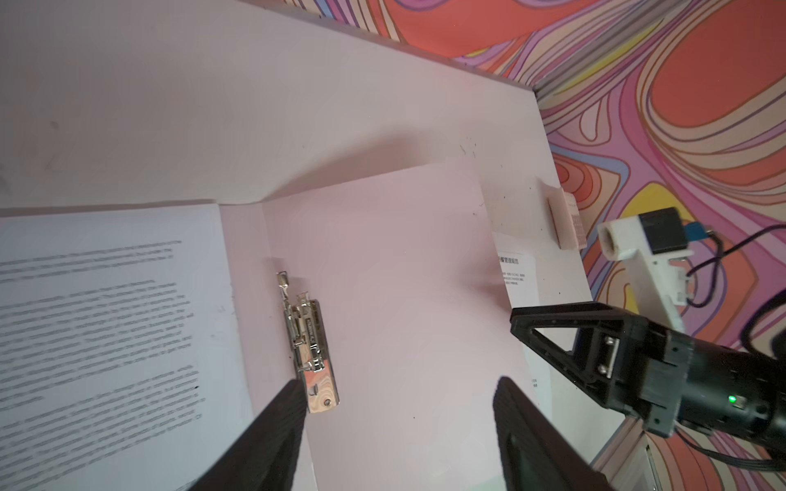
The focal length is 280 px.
Prompt: Scanning the gripper left-to-right across the camera view, does it line up with the metal clip at (x=301, y=314) before or after crossing where it is now?
Response: Before.

Prompt: If motion from the metal clip at (x=301, y=314)'s position to the page at (x=127, y=404)'s position continued one more equal step, would it end up to the left or right of the page at (x=127, y=404)?
Response: Left.

Prompt: In pixel coordinates with the origin at the top-left and y increasing downward, which has the larger y value: the page at (x=127, y=404) or the metal clip at (x=301, y=314)?
Response: The page.

